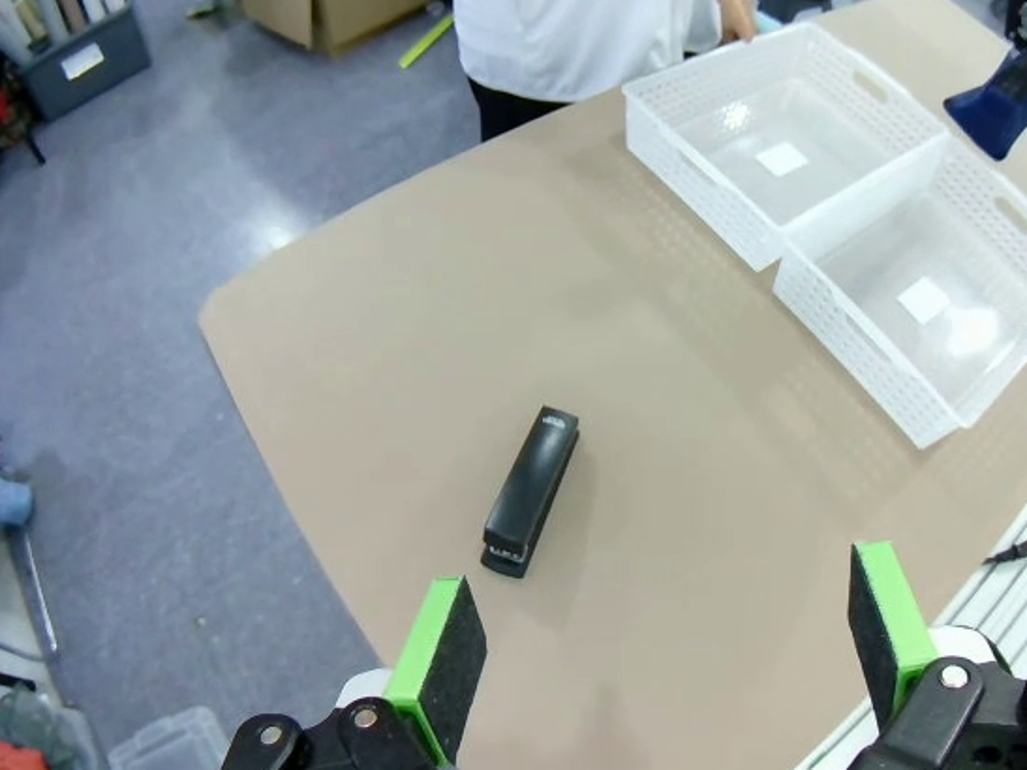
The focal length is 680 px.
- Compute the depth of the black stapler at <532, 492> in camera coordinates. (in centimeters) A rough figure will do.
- 44 centimeters
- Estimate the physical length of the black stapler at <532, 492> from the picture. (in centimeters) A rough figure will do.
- 12 centimeters
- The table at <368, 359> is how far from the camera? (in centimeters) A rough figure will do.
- 53 centimeters
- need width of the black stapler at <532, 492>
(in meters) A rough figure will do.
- 0.03 meters
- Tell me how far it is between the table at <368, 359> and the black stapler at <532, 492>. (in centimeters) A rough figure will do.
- 19 centimeters
